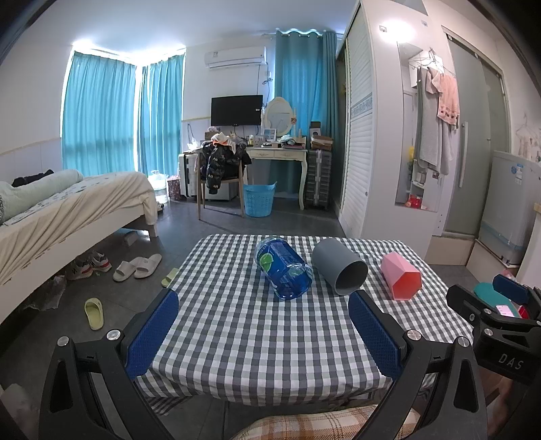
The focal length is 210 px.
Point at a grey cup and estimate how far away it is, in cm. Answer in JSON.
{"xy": [339, 270], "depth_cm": 31.2}
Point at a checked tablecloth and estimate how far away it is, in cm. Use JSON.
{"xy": [257, 338], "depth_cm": 25.4}
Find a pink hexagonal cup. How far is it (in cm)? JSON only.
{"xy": [402, 276], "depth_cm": 29.3}
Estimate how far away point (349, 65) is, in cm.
144.2
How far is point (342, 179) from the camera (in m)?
2.238
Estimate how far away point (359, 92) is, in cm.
129.3
